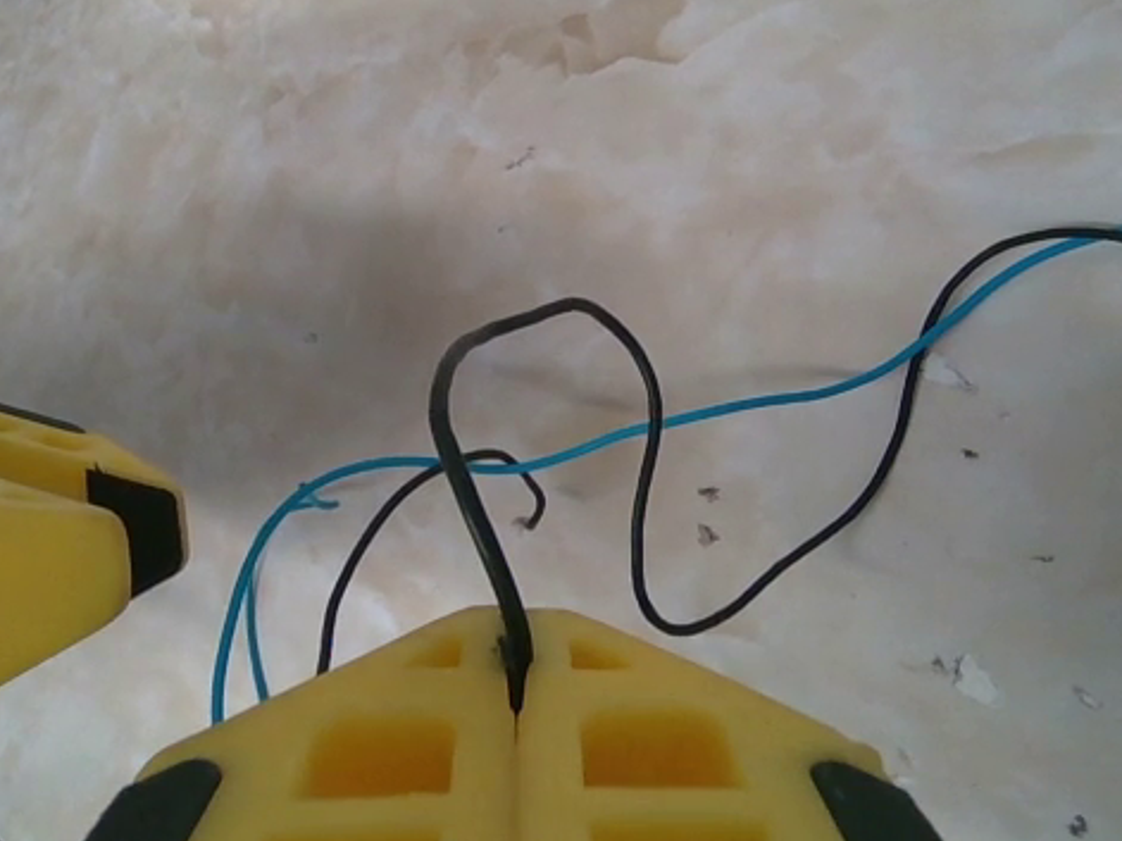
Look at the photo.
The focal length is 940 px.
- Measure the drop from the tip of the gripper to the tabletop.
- The drop is 9.9 cm.
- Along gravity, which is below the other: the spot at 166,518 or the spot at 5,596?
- The spot at 166,518 is lower.
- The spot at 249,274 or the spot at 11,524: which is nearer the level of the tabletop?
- The spot at 249,274 is lower.
